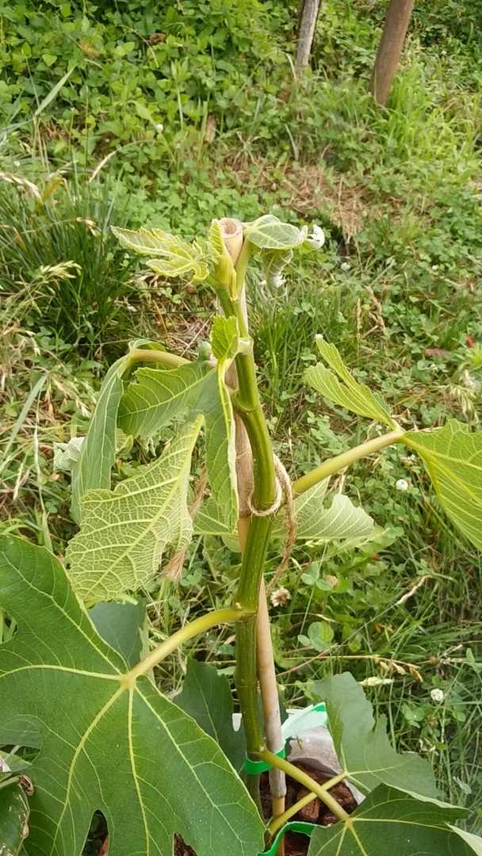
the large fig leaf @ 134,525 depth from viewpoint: 25.6 inches
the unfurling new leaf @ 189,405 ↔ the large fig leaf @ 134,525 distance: 3.8 inches
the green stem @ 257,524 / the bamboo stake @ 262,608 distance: 3.8 inches
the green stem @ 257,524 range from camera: 28.8 inches
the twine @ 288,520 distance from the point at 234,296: 7.4 inches
